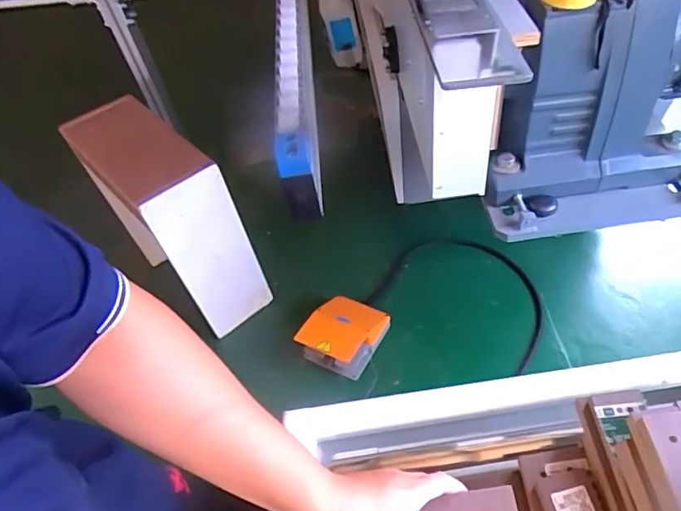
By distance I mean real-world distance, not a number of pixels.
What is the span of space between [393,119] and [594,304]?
0.84 meters

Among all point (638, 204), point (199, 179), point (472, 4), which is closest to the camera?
point (472, 4)

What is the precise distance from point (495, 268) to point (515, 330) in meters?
0.22

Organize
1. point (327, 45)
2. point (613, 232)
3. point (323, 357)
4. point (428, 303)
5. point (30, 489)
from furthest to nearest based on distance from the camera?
point (327, 45)
point (613, 232)
point (428, 303)
point (323, 357)
point (30, 489)

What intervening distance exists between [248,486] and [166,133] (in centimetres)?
113.3

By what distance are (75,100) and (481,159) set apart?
1.47 meters

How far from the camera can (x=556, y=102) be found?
909 mm

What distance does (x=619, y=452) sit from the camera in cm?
51.6

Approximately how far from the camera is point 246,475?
409 millimetres

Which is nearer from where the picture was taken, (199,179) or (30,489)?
(30,489)

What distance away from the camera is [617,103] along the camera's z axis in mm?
931

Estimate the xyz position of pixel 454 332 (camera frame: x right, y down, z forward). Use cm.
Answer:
(35.3, 23.7, 153.5)

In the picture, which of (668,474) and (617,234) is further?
(617,234)

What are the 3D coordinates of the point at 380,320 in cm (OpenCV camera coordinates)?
(11.7, 18.3, 144.4)

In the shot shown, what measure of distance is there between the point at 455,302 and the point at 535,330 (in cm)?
25.9

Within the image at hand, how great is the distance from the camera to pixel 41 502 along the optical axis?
313 millimetres

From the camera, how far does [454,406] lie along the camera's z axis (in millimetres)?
695

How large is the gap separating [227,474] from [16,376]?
16.4cm

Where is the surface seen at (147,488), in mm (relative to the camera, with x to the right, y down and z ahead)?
(-202, 250, 581)

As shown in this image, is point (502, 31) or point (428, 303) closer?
point (502, 31)

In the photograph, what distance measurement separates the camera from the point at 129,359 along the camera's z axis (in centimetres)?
38.4

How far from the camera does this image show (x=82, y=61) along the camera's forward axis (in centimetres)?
165.8

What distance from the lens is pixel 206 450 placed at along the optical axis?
40.2 centimetres
